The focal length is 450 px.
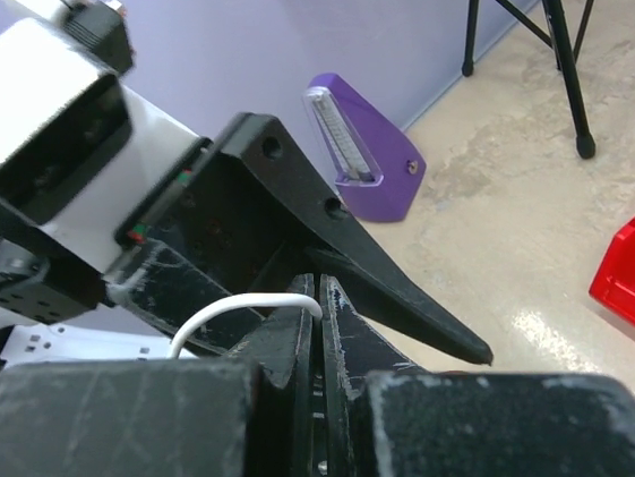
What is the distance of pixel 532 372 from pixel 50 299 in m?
0.261

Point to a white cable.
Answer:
[240,304]

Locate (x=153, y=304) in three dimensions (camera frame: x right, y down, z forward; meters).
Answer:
(-0.048, 0.019, 0.130)

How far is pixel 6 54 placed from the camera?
10.5 centimetres

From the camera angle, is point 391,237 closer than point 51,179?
No

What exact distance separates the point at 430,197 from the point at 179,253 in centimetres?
49.7

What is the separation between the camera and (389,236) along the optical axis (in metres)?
0.601

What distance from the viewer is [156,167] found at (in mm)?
148

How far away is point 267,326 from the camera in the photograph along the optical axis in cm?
9.8

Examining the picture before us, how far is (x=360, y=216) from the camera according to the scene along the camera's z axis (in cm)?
63.6

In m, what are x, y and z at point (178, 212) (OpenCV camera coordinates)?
(-0.045, -0.008, 0.143)

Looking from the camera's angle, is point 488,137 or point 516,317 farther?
point 488,137

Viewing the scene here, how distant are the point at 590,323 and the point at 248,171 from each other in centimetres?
39.3

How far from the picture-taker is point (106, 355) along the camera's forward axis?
1.379ft

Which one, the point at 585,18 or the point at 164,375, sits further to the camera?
the point at 585,18

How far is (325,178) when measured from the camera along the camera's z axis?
0.739 m

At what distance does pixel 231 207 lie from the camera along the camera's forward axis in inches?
6.10

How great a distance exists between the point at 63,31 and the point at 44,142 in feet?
0.101
